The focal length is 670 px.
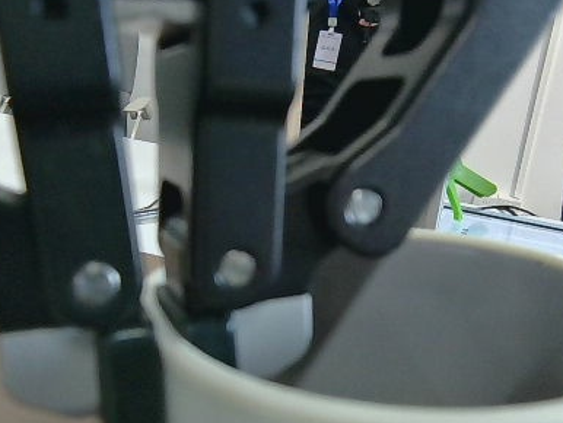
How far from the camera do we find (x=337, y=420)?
0.085 meters

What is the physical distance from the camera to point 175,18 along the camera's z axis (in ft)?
0.293

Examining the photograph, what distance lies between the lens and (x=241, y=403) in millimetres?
89

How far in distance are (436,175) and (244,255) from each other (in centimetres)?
3.0

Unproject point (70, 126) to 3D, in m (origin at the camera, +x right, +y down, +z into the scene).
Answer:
(-0.025, -0.010, 0.084)

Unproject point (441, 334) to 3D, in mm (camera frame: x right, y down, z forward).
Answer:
(40, 31, 165)

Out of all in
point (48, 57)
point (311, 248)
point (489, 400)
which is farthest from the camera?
point (489, 400)

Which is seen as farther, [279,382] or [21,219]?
[279,382]

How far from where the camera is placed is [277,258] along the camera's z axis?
96 mm

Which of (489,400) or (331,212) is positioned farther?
(489,400)

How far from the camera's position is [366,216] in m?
0.097

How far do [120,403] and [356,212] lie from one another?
43 mm

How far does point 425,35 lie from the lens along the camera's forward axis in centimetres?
10.1

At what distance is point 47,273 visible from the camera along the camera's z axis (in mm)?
87

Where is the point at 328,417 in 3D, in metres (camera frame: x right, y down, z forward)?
(0.006, 0.026, 0.085)

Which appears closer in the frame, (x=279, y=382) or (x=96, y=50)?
(x=96, y=50)

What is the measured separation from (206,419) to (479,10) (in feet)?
0.220

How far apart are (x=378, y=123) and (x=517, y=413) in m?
0.045

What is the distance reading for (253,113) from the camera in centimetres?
9.0

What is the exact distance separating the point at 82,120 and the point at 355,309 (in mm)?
96

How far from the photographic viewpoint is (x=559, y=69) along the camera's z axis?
2277 millimetres

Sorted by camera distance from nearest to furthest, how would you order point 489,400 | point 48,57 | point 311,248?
point 48,57 → point 311,248 → point 489,400
